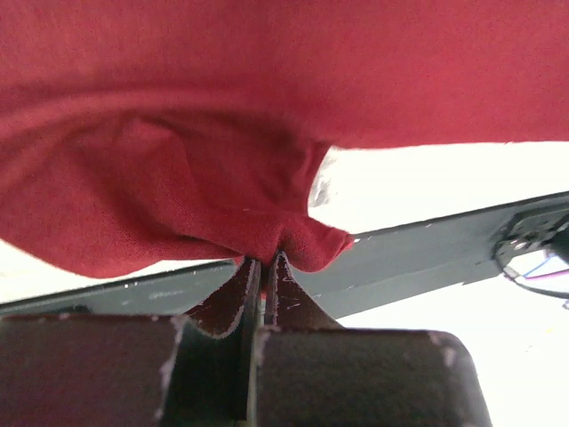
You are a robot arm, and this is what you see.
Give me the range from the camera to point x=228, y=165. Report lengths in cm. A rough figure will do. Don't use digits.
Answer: Twenty centimetres
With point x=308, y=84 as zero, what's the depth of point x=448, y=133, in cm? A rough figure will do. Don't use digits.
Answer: Six centimetres
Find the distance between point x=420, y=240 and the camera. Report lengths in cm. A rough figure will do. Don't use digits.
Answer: Thirty-four centimetres
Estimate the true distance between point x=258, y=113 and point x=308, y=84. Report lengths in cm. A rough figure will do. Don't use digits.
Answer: Three centimetres
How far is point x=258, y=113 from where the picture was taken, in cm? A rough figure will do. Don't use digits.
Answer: Nineteen centimetres
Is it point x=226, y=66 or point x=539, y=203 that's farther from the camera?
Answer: Point x=539, y=203
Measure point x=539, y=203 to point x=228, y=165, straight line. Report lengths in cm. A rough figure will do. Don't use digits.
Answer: Thirty-five centimetres
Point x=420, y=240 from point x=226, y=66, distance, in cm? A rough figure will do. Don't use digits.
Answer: Twenty-five centimetres
